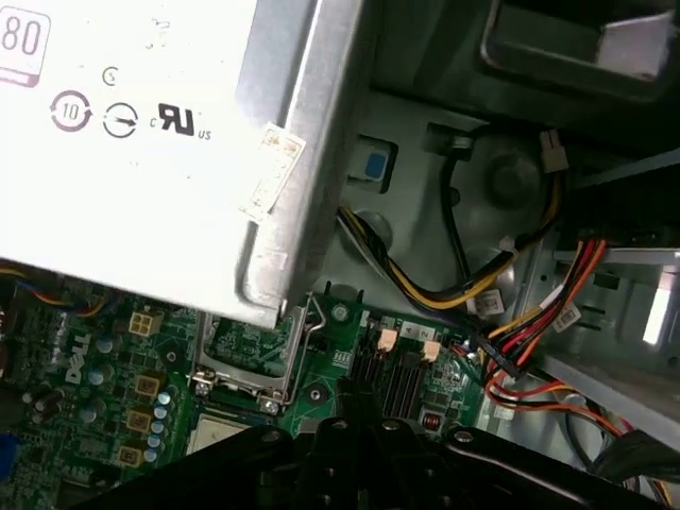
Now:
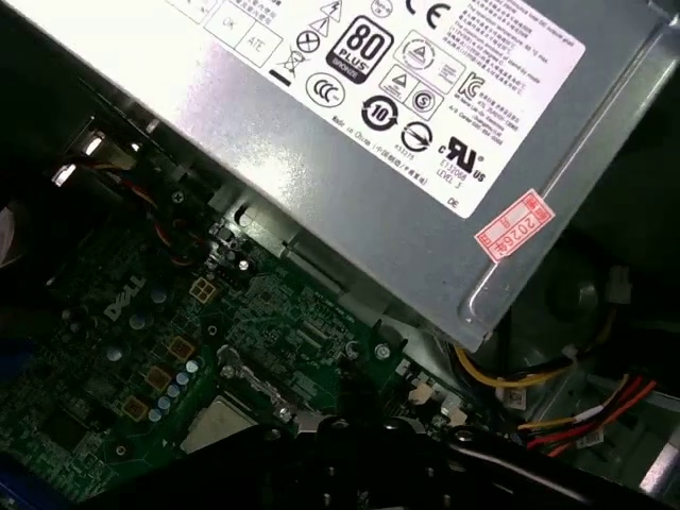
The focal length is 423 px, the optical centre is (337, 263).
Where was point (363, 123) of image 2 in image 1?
[60, 130]
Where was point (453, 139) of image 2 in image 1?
[161, 106]
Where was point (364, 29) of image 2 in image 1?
[14, 21]
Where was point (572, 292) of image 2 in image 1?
[512, 177]
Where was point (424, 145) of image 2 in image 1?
[132, 126]
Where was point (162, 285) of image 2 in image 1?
[104, 334]
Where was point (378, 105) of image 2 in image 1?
[65, 103]
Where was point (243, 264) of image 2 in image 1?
hidden
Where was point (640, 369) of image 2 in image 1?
[587, 232]
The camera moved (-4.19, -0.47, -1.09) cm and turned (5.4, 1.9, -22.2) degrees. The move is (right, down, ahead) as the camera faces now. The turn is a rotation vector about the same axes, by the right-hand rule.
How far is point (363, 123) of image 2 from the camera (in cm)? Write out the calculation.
Same point in image 1: (60, 130)
Lens distortion: small
Corrected for the turn = (60, 130) rotated by (-5.4, -1.9, 22.2) degrees = (113, 75)
Shift in x = 113 − 363 = -250 px
Pixels from centre = 113 − 337 = -224 px
Depth = (focal length × move right − pixels from centre × move ahead) / shift = (423 × (-4.19) − (-224) × (-1.09)) / (-250) = (-1772.37 − 244.16) / (-250) = -2016.53 / (-250) = 8.1 cm
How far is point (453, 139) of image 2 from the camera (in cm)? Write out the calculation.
Same point in image 1: (161, 106)
Lens distortion: small
Corrected for the turn = (161, 106) rotated by (-5.4, -1.9, 22.2) degrees = (215, 92)
Shift in x = 215 − 453 = -238 px
Pixels from centre = 215 − 337 = -122 px
Depth = (focal length × move right − pixels from centre × move ahead) / shift = (423 × (-4.19) − (-122) × (-1.09)) / (-238) = (-1772.37 − 132.98) / (-238) = -1905.35 / (-238) = 8.0 cm
